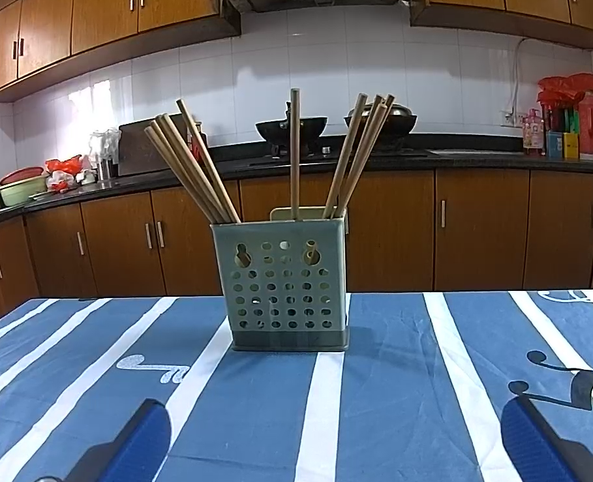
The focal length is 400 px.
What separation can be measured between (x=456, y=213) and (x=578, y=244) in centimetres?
62.2

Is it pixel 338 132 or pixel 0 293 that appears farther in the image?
pixel 338 132

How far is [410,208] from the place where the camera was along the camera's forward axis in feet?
4.925

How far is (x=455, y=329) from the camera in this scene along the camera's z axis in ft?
1.417

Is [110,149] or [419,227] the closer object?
[419,227]

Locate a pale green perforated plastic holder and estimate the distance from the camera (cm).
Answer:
(284, 288), 40.2 cm

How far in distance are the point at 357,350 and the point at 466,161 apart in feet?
4.118

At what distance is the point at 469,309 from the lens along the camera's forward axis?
48.0 centimetres

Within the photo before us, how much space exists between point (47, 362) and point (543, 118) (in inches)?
88.91

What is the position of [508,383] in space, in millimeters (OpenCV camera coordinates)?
(194, 128, 314)

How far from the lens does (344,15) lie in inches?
73.08

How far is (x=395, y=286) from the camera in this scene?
1.584 m

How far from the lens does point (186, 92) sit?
79.48 inches

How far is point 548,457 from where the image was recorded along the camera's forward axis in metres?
0.068

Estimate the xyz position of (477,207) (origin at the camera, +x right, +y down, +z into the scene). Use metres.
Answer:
(0.711, -0.149, 1.473)

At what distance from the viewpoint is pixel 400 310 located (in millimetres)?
497

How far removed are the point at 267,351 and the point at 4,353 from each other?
1.278 feet
